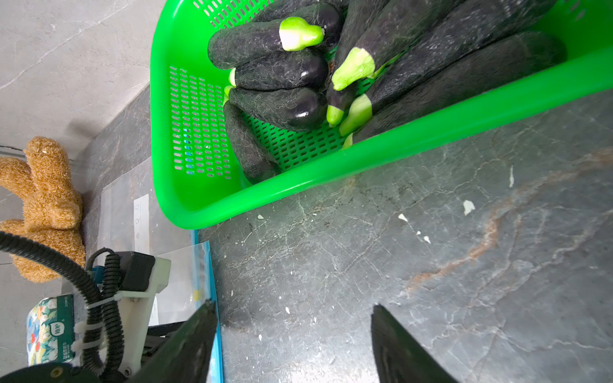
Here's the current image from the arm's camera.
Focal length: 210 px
The side-to-side move that centers the gripper on the green basket at column 205, row 192 is 10.4 cm left.
The side offset from the fingertips to the long dark eggplant at column 531, row 51 works out to 14.4 cm right.
The fingertips would draw level with the green basket at column 205, row 192 after a forward move of 15.5 cm.
Looking down the gripper's axis, the fingertips are behind the long dark eggplant at column 531, row 51 by 9.2 cm.
